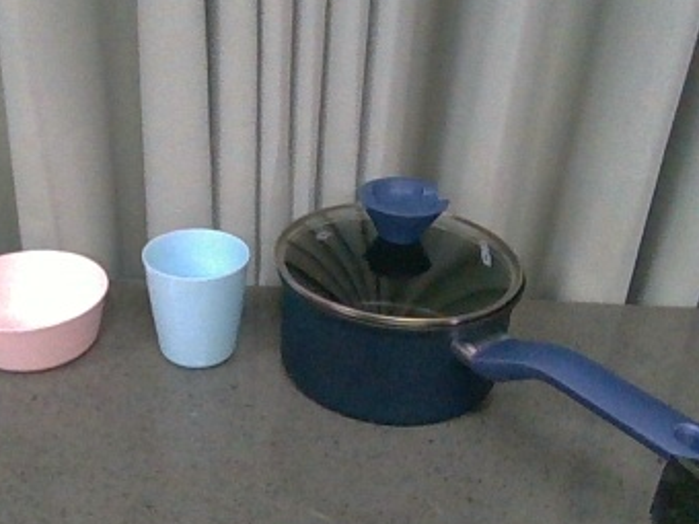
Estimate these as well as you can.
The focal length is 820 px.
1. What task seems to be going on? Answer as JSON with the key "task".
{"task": "possibly handling the saucepan by its handle"}
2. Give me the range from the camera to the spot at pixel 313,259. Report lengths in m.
0.57m
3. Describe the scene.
A pink bowl, a light blue cup and a dark blue saucepan with a glass lid stand in a row on a speckled grey surface. The saucepan's blue handle points toward the lower right, where a dark object is partly visible at the edge. Pale grey curtains hang behind everything.
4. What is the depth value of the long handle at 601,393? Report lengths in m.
0.44m
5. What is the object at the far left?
It is a pink bowl, partly cut off by the edge of the picture.
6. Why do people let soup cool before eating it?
They let it cool so that it doesn't burn their mouth.
